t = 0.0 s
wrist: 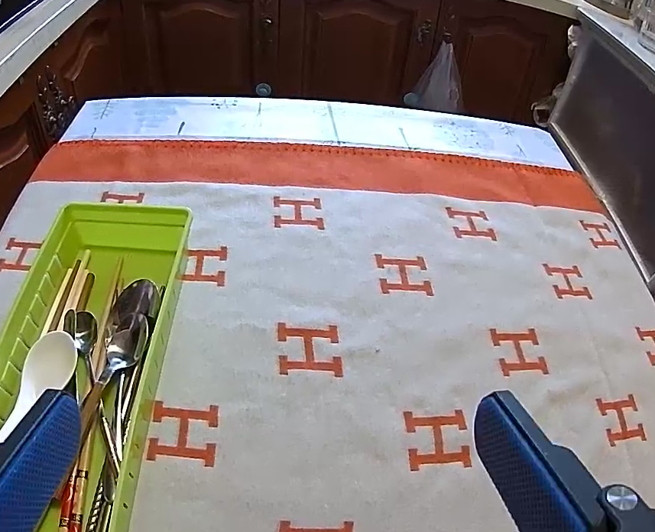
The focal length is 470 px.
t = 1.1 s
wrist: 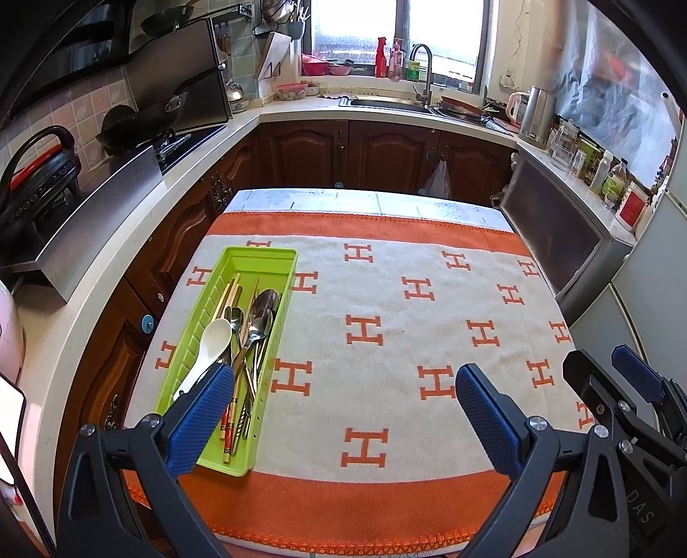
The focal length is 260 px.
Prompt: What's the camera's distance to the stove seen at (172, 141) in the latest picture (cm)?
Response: 59.8

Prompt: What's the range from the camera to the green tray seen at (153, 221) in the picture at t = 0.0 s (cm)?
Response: 37.1

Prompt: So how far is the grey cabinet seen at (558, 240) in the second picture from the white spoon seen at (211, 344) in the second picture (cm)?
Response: 99.6

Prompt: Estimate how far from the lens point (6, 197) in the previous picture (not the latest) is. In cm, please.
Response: 52.8

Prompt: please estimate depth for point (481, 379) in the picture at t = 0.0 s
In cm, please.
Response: 34.5

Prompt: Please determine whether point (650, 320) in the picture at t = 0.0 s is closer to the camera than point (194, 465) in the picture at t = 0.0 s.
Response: no

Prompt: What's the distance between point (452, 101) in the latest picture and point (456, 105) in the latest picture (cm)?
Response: 3.0

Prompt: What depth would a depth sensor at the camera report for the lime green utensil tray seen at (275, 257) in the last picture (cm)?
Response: 38.3

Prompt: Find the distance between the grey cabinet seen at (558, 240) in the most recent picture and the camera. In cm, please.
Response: 65.7

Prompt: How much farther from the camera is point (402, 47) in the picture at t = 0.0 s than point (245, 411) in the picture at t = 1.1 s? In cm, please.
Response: 75.5

